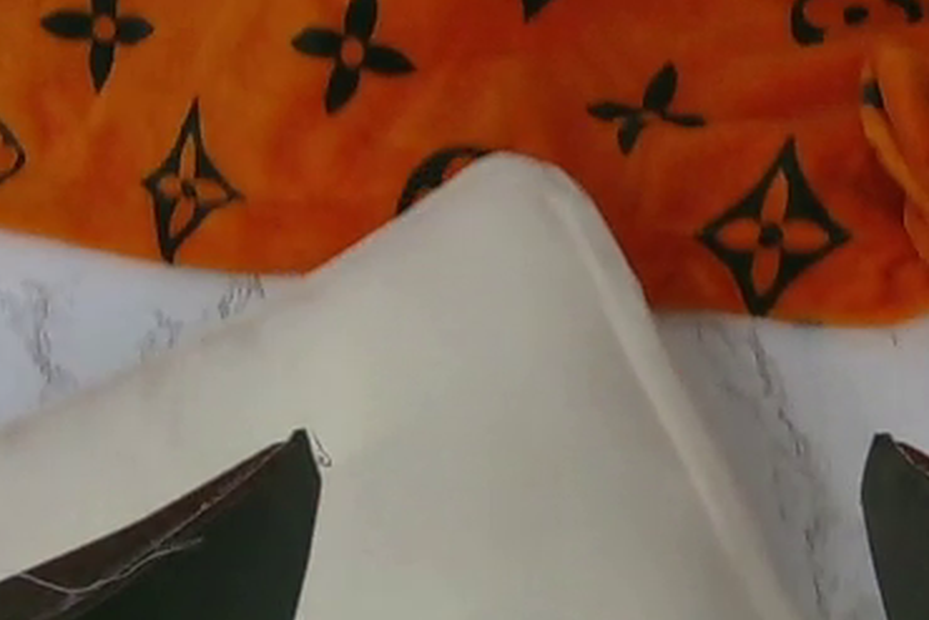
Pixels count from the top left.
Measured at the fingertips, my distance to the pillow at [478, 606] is 6.0in.
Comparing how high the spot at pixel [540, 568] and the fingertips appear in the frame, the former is lower.
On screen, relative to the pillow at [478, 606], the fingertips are higher.
